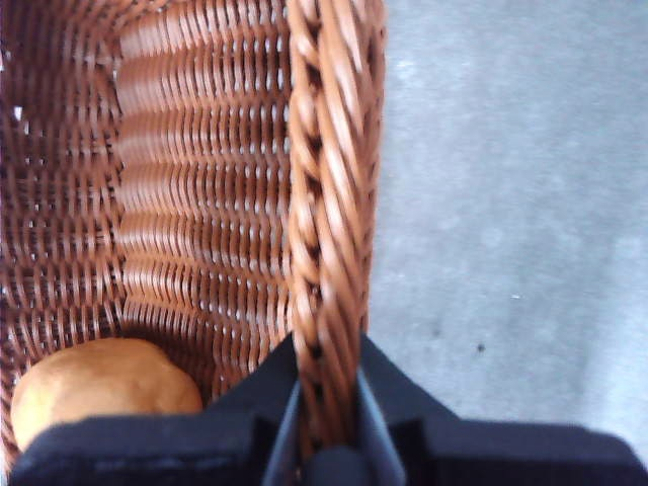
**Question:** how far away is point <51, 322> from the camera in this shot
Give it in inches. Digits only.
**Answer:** 8

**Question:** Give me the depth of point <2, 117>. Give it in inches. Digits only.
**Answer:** 8

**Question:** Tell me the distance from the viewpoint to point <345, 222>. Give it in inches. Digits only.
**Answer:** 4

